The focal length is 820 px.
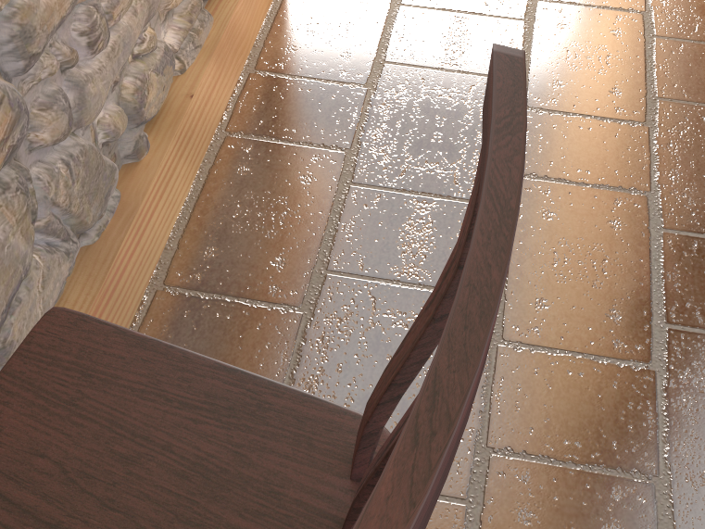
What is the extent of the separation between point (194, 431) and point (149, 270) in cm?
123

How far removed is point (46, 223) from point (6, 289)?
19cm

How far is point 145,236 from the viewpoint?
193 cm

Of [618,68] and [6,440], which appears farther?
[618,68]

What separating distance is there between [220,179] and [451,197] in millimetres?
617

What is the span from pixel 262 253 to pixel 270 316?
192mm

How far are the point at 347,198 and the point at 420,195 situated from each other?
0.63 feet

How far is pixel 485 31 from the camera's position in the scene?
8.54 ft

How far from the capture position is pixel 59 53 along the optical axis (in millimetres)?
1570

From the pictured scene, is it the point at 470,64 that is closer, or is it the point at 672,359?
the point at 672,359

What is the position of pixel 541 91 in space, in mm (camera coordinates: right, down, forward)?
(561, -514, 2424)

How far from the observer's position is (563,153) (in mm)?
2266

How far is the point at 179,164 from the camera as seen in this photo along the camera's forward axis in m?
2.08

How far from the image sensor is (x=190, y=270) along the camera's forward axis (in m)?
2.02

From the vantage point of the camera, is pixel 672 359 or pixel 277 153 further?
pixel 277 153

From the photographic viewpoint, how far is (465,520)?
5.35 feet

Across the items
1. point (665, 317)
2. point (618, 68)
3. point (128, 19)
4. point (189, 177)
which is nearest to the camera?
point (128, 19)

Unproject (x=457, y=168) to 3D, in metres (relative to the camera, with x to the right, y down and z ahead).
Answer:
(0.29, -0.26, 2.23)

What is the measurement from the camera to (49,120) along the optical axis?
1.53 meters

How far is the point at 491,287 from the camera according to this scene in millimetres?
351

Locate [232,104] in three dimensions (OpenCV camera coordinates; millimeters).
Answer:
(-345, -463, 2390)

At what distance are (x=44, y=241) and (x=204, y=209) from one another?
56 centimetres

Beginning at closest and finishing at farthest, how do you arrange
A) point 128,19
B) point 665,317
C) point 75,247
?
point 75,247
point 128,19
point 665,317
